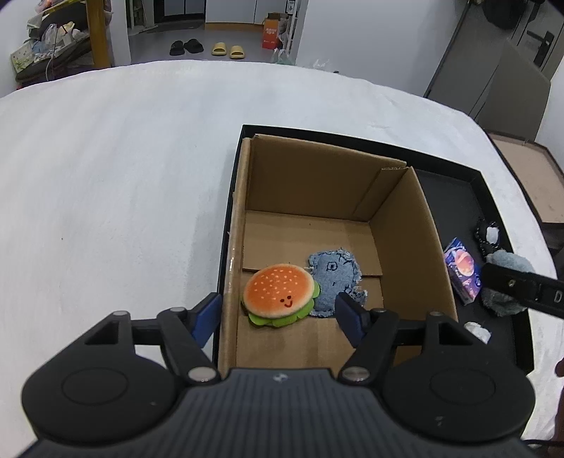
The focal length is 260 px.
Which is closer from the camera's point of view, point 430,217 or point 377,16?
point 430,217

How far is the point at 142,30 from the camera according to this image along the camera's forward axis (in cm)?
192.1

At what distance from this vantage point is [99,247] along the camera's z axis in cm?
24.0

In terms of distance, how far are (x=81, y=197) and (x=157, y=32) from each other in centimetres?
278.1

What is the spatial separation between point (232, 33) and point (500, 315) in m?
2.602

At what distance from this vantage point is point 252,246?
0.249 meters

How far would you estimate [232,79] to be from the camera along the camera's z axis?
471 mm

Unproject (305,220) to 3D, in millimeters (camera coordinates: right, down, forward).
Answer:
(26, -14, 276)

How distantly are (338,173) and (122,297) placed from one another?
0.237 meters

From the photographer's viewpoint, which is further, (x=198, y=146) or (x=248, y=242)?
(x=198, y=146)

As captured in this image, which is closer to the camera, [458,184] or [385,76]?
[458,184]

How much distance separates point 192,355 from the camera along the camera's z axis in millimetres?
67

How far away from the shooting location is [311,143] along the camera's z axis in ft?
0.683

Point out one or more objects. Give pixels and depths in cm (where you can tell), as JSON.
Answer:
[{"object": "cardboard box", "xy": [395, 197], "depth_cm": 23.9}, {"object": "white scrap", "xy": [478, 331]}, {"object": "plush burger", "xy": [280, 295], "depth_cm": 20.0}, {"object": "blue denim plush", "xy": [335, 280], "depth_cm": 22.2}, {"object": "white padded table", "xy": [123, 176], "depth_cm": 29.7}, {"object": "tray", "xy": [455, 187], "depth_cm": 37.0}]

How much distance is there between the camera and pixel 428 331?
0.077m

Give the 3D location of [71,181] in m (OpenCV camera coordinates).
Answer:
(-0.296, -0.074, 0.281)

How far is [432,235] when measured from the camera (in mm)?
184

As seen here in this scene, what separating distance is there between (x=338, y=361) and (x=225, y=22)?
2.808 meters
